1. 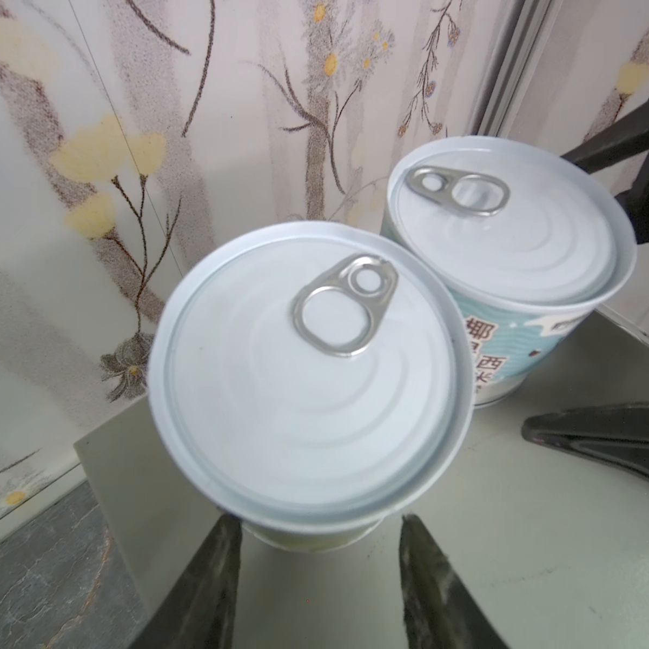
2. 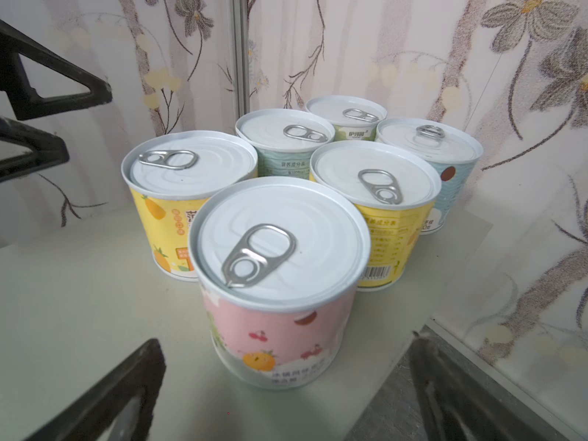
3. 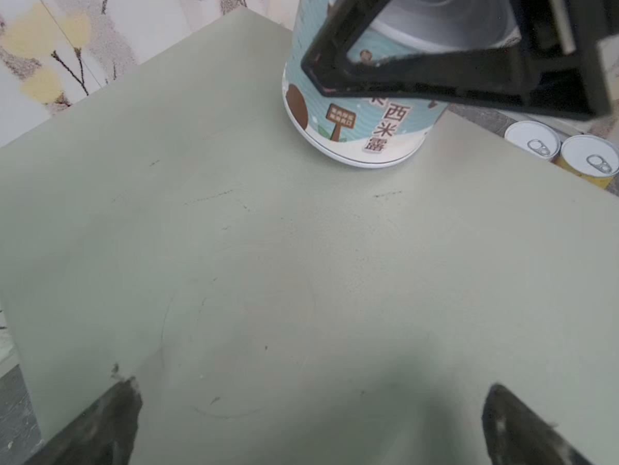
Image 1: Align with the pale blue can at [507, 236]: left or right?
Right.
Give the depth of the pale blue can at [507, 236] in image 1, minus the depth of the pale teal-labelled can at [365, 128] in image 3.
-25 mm.
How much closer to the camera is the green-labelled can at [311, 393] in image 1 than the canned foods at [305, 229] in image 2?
27 mm.
